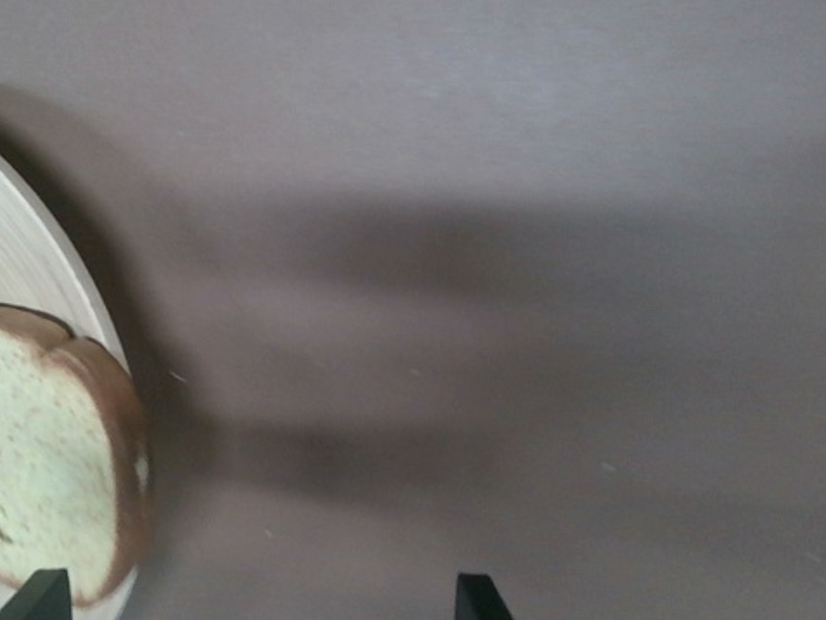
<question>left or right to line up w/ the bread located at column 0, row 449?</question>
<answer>Left for the bread located at column 0, row 449.</answer>
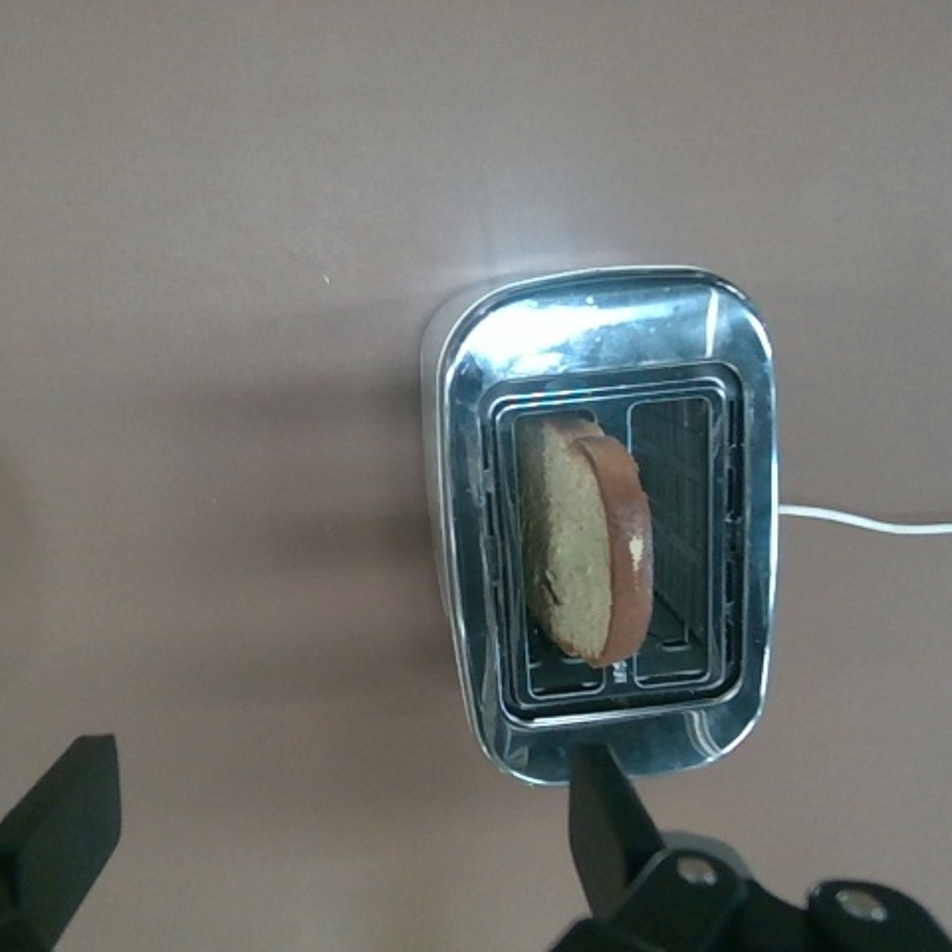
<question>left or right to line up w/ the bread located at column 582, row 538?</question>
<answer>Right for the bread located at column 582, row 538.</answer>
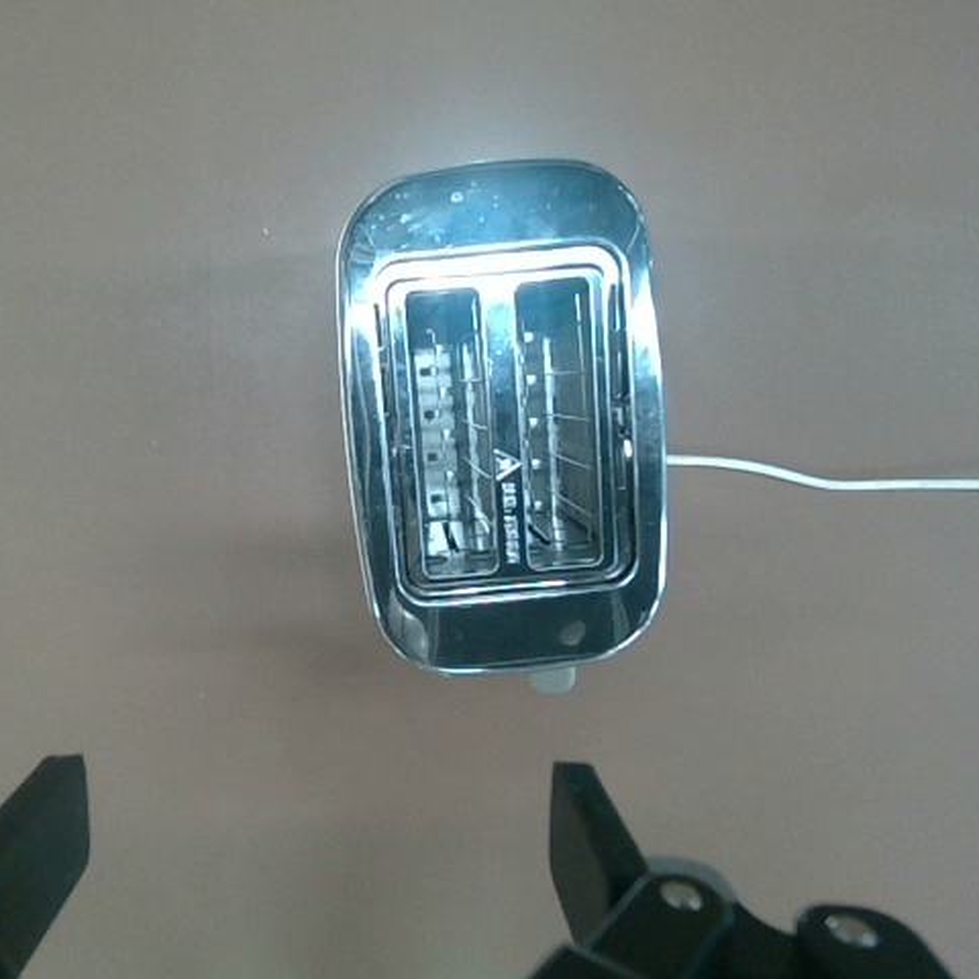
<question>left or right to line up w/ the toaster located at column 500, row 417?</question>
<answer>Right for the toaster located at column 500, row 417.</answer>
